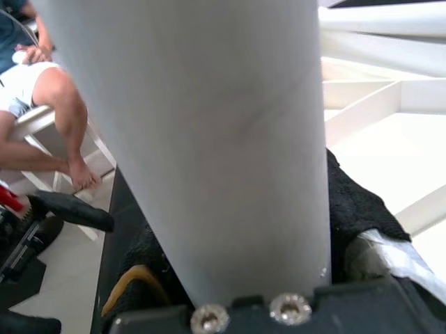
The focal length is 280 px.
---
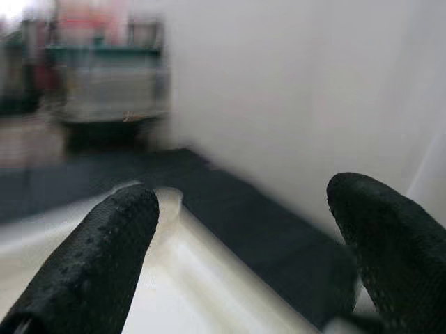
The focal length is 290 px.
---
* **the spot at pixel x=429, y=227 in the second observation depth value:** 6.5 cm
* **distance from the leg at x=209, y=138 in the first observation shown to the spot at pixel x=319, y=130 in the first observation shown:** 2.5 cm
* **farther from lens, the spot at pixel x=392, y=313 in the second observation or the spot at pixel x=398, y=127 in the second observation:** The spot at pixel x=398, y=127 in the second observation
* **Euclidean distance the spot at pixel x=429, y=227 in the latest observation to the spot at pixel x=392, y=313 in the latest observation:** 2.2 cm
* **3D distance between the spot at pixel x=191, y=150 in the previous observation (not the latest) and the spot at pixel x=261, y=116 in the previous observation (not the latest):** 1.5 cm
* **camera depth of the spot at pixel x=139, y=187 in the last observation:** 9.5 cm
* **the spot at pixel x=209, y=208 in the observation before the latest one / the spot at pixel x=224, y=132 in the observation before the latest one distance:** 1.8 cm
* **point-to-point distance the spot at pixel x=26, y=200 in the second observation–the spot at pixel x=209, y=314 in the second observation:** 36.3 cm
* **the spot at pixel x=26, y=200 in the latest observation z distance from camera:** 45.1 cm
